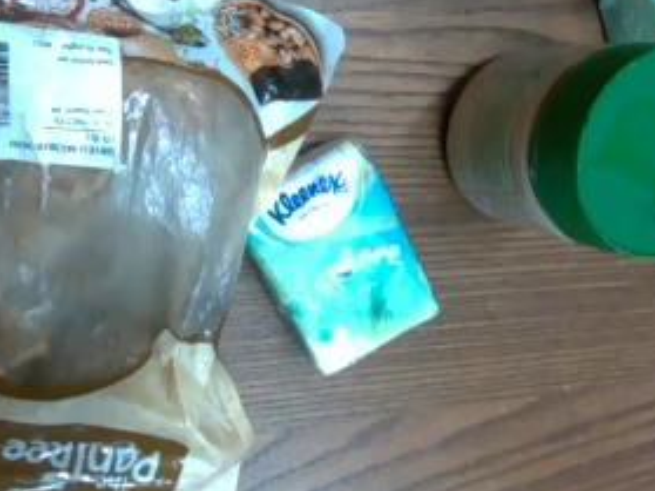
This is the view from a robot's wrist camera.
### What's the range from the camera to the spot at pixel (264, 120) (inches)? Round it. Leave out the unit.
10

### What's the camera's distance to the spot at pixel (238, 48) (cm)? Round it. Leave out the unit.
24

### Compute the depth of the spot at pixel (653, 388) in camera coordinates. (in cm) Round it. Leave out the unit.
38

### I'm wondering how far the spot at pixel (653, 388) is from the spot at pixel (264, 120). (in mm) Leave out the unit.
239

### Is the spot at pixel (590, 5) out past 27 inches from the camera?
No

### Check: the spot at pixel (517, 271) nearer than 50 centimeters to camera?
Yes

